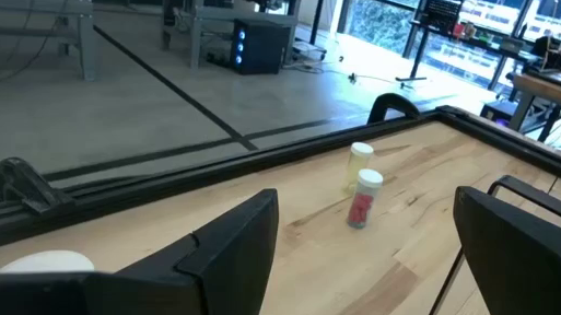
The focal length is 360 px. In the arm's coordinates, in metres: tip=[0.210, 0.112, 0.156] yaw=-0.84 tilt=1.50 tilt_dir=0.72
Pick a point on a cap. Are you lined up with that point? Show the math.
Cap: pixel (370, 178)
Spot straight below the gripper: below the picture
Offset right in the picture ≈ 0.056 m
Offset up in the picture ≈ 0.228 m
Picture right, in the arm's axes = (cos(yaw), sin(yaw)) = (cos(-0.84), sin(-0.84)) = (0.667, -0.745)
Picture up, in the arm's axes = (-sin(yaw), cos(yaw)) = (0.745, 0.667)
Move = offset right * picture right + offset up * picture up = 0.056 * (0.667, -0.745) + 0.228 * (0.745, 0.667) = (0.207, 0.110) m
New position = tip + move = (0.210, 0.112) + (0.207, 0.110) = (0.417, 0.222) m
Distance to move = sqrt(0.207^2 + 0.110^2) = 0.234 m
Lined up (within 0.02 m)? 0.234 >= 0.02, so no
